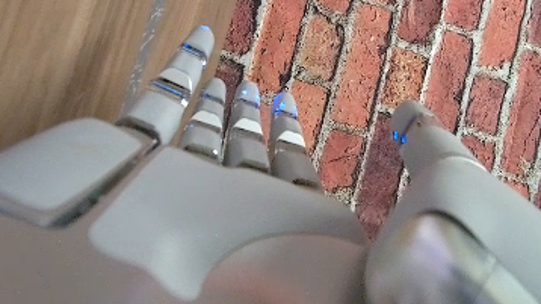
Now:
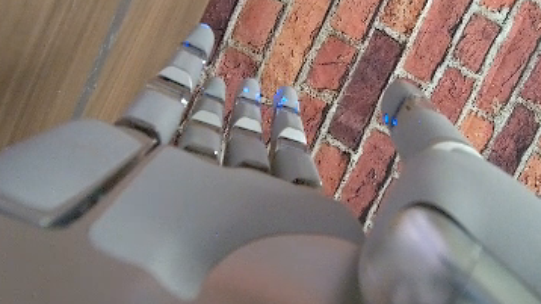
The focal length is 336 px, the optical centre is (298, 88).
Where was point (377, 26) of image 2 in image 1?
[379, 109]
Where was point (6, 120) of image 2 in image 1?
out of view
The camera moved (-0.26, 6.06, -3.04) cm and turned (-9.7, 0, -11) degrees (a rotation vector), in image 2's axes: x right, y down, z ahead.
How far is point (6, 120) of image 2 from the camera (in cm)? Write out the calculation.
Same point in image 1: out of view, so can't triangulate
Estimated depth: about 21.0 cm
